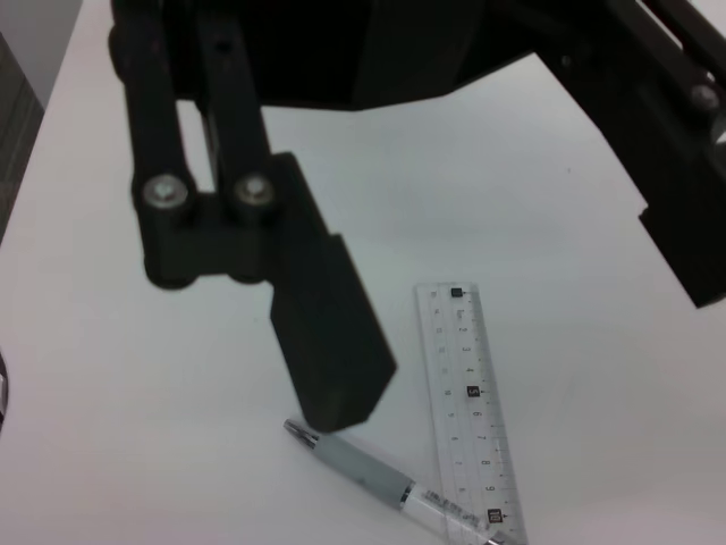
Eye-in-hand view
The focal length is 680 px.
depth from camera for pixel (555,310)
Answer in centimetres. 30.3cm
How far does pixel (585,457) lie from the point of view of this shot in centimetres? 26.8cm
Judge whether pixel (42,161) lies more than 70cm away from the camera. nope
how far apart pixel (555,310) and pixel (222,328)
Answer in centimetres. 14.5cm
